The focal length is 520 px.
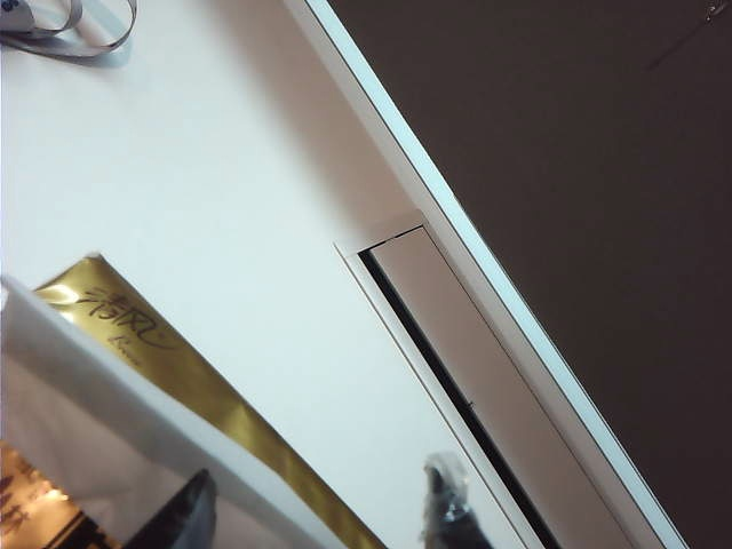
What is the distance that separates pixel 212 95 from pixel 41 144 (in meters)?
0.112

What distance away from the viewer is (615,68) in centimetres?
33.3

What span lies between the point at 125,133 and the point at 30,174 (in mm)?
53

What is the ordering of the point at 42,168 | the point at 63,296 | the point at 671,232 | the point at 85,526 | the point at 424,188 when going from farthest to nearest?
1. the point at 424,188
2. the point at 671,232
3. the point at 42,168
4. the point at 63,296
5. the point at 85,526

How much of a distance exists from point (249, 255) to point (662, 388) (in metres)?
0.307

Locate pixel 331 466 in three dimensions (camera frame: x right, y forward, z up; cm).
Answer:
(-1.9, 24.1, -8.9)

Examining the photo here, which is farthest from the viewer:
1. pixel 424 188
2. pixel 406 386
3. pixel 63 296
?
pixel 424 188

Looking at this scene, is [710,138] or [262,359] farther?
[710,138]

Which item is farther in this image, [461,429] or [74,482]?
[461,429]

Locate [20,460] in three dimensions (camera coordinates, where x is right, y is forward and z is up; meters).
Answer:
(-0.074, 0.108, -0.039)

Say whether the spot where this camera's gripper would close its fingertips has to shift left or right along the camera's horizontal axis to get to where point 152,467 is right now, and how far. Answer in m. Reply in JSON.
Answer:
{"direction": "left", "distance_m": 0.036}

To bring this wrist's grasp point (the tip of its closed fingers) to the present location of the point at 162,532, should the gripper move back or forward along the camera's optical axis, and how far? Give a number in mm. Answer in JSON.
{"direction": "back", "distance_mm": 18}

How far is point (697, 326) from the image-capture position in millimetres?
352

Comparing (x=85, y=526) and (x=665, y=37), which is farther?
(x=665, y=37)

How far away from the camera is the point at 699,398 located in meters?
0.364

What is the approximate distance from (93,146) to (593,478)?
1.292 ft

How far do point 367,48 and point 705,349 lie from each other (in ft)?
1.094

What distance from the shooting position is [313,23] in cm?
44.3

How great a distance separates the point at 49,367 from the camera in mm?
109

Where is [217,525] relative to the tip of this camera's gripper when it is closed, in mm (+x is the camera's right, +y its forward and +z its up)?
(-22, 10, -14)

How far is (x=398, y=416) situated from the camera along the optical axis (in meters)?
0.285

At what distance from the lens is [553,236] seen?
1.266 feet

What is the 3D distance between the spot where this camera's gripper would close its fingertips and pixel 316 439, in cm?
15.3

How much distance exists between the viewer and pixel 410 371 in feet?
1.014

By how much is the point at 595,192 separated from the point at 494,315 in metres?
0.118

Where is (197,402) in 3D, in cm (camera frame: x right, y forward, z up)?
(-4.9, 14.6, -3.6)

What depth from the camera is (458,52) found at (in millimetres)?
383
